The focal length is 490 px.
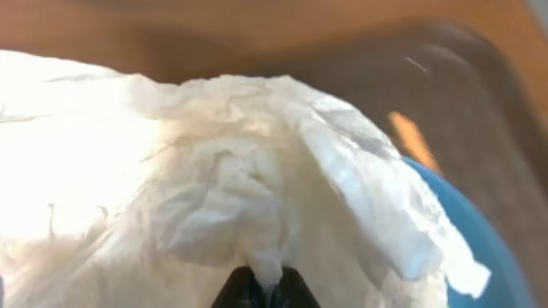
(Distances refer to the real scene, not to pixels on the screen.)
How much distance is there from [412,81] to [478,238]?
0.400 ft

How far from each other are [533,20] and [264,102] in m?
0.32

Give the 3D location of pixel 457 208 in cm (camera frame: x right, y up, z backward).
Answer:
(9.5, -2.8, -26.2)

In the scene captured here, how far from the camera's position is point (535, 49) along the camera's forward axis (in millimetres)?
351

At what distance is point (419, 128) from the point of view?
0.33 meters

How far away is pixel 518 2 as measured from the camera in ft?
1.19

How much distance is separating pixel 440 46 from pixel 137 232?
285 millimetres

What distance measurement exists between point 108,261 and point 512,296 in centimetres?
20.5

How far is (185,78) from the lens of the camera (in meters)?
0.33

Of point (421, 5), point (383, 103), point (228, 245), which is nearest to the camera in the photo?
point (228, 245)

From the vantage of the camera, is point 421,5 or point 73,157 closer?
point 73,157

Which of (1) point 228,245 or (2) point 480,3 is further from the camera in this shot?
(2) point 480,3

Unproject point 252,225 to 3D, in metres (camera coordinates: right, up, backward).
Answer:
(-0.005, -0.016, -0.113)

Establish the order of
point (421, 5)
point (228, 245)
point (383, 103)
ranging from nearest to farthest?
point (228, 245) < point (383, 103) < point (421, 5)

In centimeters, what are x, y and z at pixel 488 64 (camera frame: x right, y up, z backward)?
(14.7, 6.2, -33.9)

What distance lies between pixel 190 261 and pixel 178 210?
0.040ft

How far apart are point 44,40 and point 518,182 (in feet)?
1.09

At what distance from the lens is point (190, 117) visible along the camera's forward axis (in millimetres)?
126

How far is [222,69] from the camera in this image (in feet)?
1.09

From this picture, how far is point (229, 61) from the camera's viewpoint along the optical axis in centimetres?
33.5

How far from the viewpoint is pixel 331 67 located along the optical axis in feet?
1.10

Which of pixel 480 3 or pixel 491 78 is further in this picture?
pixel 480 3

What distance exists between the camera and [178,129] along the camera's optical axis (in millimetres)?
127
